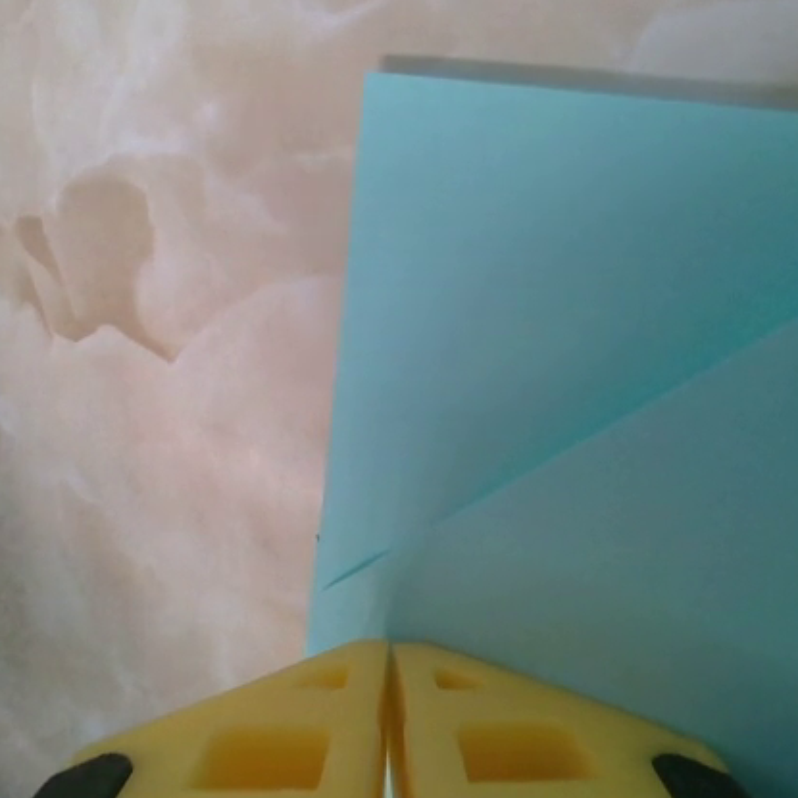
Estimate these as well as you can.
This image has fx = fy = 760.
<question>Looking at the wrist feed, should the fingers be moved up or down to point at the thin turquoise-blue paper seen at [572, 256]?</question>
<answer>up</answer>
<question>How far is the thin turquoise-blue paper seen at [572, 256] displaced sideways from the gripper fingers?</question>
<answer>right 1.5 centimetres</answer>
